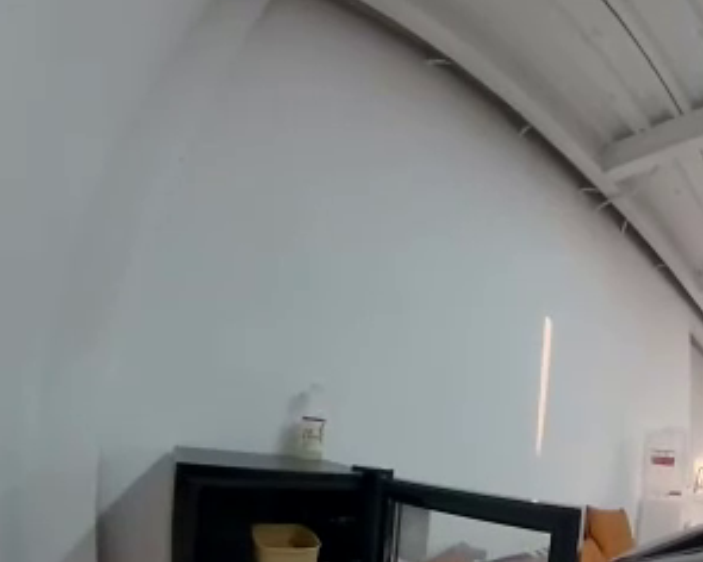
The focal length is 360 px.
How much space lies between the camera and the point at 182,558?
1.465 feet

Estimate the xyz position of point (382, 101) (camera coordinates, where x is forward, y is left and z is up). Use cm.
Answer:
(142.5, -9.3, 69.9)

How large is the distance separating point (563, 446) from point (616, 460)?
0.61m

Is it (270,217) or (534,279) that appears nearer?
(270,217)

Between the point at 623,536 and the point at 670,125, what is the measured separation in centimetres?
227.9

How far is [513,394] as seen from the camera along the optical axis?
1291 mm

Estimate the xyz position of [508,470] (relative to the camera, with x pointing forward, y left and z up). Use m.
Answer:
(1.175, -0.603, -0.730)

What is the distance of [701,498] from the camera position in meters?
1.60

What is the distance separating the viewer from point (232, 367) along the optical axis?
3.024 feet

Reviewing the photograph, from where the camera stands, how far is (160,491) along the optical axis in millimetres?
742

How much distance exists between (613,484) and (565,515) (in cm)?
182.9

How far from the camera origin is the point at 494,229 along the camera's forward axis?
1.50 m

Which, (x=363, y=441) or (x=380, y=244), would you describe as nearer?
(x=363, y=441)

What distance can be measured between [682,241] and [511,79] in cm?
212.5

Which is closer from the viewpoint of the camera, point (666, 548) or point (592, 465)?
point (666, 548)

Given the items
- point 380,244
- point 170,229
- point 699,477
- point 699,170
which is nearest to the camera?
point 170,229

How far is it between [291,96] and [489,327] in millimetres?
1084

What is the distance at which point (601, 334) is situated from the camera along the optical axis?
172.1cm

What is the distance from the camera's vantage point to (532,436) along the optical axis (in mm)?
1273

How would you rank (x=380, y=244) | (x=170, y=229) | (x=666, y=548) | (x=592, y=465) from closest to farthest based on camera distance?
(x=666, y=548)
(x=170, y=229)
(x=380, y=244)
(x=592, y=465)

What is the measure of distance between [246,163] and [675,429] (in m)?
2.71

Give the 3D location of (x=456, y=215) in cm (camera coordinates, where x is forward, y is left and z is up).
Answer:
(142.2, -39.8, 27.1)

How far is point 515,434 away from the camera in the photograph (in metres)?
1.24
